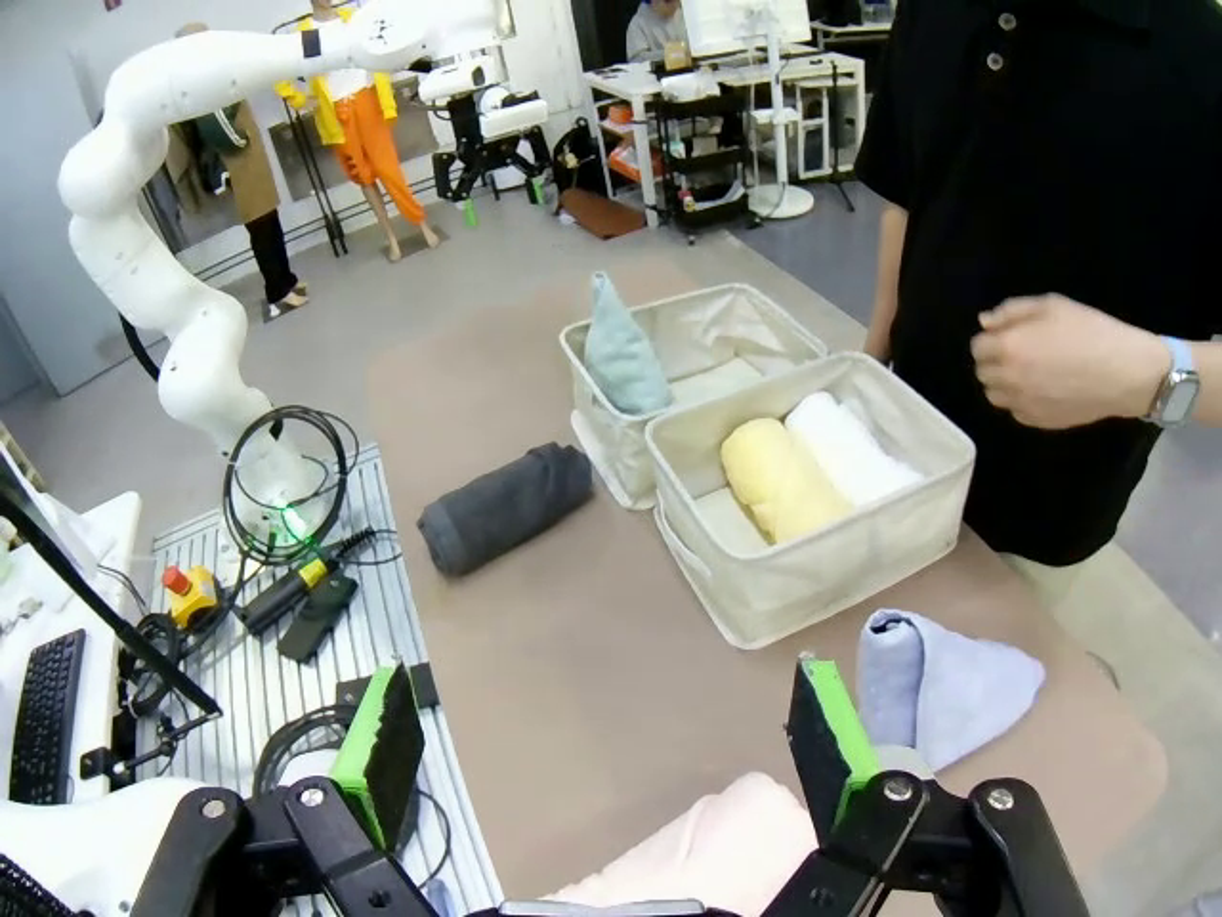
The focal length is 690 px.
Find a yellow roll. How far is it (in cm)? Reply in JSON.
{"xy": [783, 488], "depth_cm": 70.4}
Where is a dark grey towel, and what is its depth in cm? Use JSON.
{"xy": [482, 520], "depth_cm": 75.0}
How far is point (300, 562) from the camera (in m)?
1.00
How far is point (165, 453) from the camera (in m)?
2.64
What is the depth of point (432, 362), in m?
1.12
